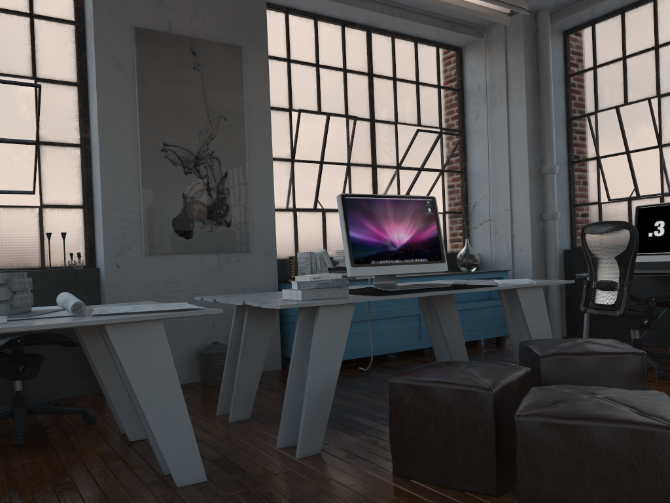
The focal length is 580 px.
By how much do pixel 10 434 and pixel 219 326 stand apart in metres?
1.67

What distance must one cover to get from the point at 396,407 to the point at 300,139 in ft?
11.2

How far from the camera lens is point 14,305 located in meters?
2.44

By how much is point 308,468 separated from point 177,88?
3.08 metres

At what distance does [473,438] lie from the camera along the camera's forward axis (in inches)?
83.4

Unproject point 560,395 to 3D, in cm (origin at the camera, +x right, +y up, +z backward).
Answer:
(74, -42, -190)

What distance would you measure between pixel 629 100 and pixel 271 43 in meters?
3.41

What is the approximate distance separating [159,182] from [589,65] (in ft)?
14.5

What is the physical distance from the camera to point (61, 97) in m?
4.22

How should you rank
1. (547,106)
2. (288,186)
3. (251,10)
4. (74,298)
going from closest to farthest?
(74,298) < (251,10) < (288,186) < (547,106)

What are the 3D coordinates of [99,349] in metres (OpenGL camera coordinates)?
(-1.17, -0.41, -2.88)

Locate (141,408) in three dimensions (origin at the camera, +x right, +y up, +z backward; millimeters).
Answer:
(-748, -543, -2243)

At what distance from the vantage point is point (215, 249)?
177 inches

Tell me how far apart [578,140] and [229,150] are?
3.66 metres

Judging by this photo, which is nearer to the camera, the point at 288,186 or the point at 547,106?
the point at 288,186

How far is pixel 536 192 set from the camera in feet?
19.0

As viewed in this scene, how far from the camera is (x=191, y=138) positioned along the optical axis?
14.4 feet

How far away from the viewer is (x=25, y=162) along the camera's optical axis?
165 inches

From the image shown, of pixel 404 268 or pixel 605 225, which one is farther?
pixel 605 225

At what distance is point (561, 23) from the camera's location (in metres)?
5.84

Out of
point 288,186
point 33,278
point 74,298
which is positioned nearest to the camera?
point 74,298

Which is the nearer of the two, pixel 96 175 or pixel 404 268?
pixel 404 268

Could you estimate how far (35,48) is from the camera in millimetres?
4113
